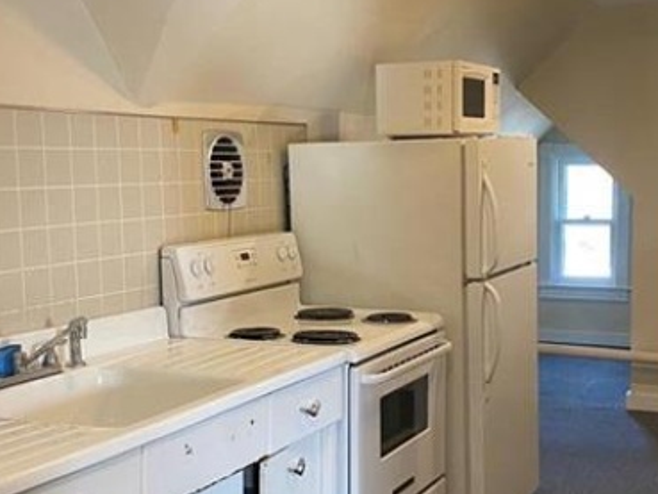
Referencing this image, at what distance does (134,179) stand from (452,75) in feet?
4.02

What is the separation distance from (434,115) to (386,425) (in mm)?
1124

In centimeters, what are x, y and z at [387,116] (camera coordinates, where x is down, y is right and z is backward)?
(-46, 21, -383)

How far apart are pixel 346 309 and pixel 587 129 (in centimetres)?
265

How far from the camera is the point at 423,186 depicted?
11.9 feet

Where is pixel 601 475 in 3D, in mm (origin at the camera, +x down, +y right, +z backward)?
(1007, 1204, -4653)

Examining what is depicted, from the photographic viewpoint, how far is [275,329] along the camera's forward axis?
340cm

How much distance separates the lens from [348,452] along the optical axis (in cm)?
302

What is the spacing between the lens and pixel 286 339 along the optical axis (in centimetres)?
322

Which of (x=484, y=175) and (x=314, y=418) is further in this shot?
(x=484, y=175)

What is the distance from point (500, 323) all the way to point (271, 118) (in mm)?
1084

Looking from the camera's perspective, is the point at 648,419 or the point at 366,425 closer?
the point at 366,425

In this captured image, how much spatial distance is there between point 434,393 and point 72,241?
4.28 ft

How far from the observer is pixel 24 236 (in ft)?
8.90

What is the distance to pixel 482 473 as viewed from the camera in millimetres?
3673

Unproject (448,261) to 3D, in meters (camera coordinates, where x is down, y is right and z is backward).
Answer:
(0.05, 0.40, -3.61)

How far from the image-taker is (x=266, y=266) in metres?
3.63

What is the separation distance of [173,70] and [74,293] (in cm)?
69

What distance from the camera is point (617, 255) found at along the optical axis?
7.53 m

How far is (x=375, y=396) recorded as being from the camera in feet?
10.2

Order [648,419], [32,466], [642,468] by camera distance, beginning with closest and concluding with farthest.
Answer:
[32,466] → [642,468] → [648,419]

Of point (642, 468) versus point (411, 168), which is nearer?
point (411, 168)

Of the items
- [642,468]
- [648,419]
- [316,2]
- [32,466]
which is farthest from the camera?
[648,419]
